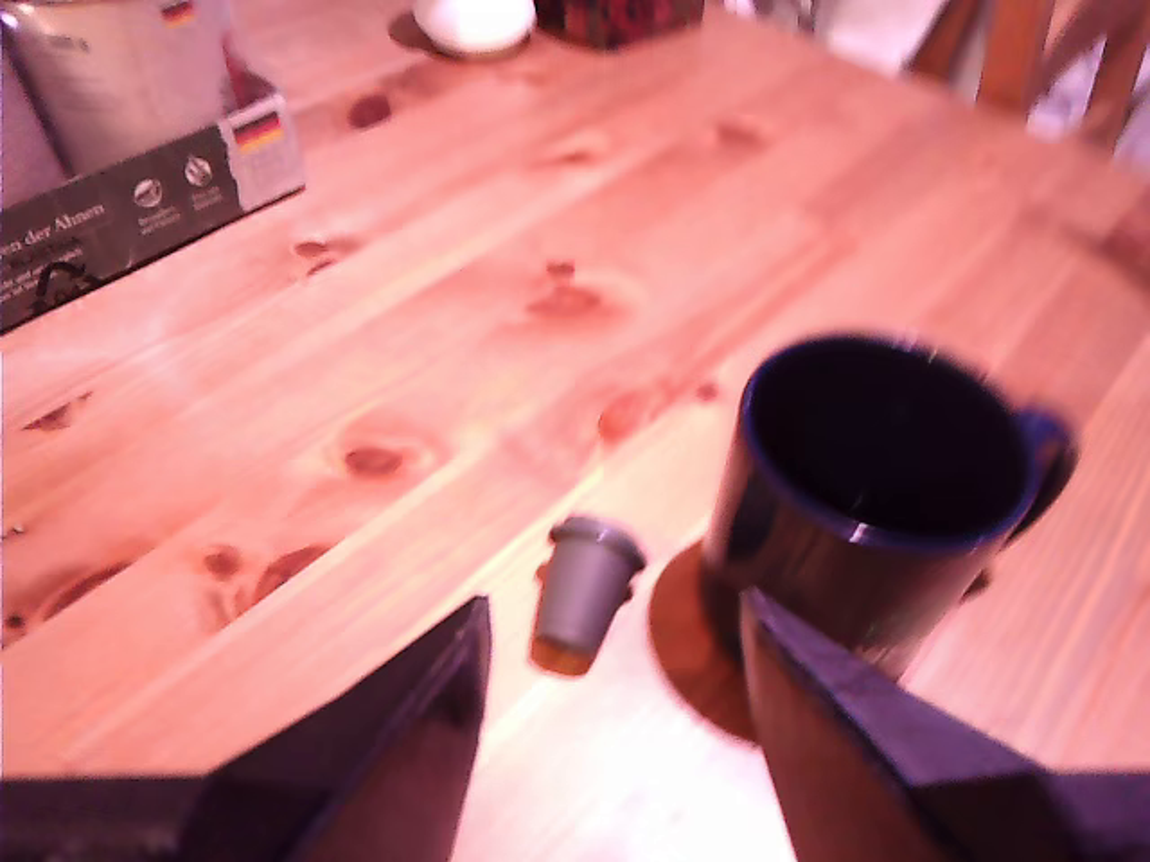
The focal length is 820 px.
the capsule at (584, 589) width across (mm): 29
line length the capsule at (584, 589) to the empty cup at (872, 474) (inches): 4.3
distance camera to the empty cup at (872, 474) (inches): 11.3
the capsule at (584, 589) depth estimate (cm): 27.2
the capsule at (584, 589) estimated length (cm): 5.3
